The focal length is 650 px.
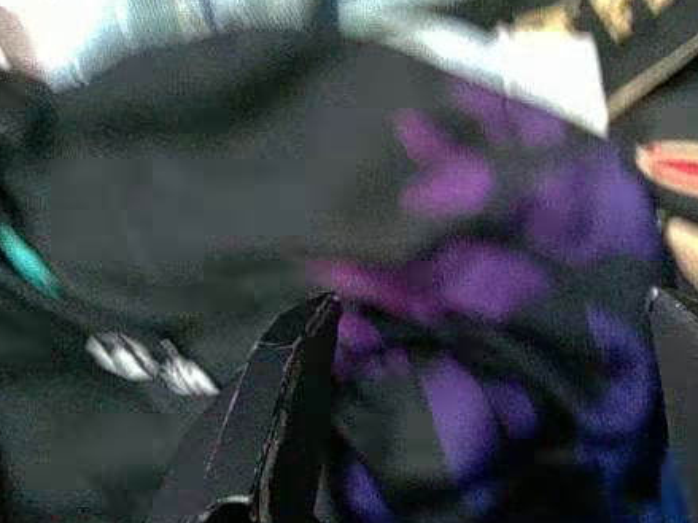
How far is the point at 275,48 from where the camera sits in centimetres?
13.2

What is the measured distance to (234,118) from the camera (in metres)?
0.136

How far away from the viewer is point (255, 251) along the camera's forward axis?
0.132 metres

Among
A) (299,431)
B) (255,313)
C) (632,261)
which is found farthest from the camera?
(255,313)

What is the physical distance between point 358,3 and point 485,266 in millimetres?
67

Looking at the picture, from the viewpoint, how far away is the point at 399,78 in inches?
5.14

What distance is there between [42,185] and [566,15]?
126 millimetres

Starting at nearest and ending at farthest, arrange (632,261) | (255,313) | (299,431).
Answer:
1. (299,431)
2. (632,261)
3. (255,313)

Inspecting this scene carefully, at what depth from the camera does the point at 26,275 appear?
0.156m

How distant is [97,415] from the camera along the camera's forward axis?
0.529ft

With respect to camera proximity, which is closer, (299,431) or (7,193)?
(299,431)

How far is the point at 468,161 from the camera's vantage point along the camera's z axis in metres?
0.125

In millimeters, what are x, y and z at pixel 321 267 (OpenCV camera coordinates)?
(-5, 1, 129)

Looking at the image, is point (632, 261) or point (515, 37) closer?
point (632, 261)

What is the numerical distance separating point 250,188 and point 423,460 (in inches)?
2.51

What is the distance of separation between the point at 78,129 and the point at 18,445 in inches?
3.26

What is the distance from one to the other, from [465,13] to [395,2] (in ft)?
0.053

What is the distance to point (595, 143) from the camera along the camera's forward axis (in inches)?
5.09

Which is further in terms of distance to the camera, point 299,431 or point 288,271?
point 288,271

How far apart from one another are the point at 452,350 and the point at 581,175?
0.140 ft

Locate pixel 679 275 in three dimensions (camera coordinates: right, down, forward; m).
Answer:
(0.063, 0.003, 0.120)

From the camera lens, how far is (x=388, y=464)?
13.1 cm

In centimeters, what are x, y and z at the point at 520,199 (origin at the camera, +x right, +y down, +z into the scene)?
(3.3, -1.2, 12.3)
